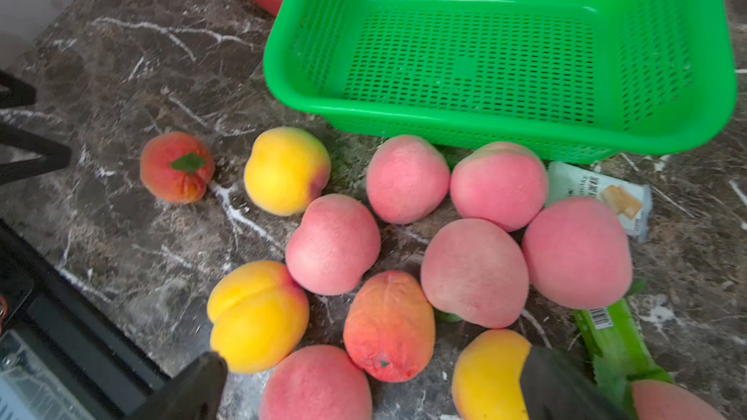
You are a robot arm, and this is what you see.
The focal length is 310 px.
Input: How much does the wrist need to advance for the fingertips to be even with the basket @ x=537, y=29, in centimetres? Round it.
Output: 35 cm in the pointing direction.
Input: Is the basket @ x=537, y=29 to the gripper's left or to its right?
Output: Right!
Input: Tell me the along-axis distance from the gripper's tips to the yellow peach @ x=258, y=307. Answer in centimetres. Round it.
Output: 11 cm in the pointing direction.
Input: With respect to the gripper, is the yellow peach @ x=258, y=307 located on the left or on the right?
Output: Left!
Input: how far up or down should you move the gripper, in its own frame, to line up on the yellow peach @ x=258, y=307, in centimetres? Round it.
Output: The gripper should go 10 cm down.
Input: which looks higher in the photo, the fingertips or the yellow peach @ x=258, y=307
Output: The yellow peach @ x=258, y=307 is higher in the photo.
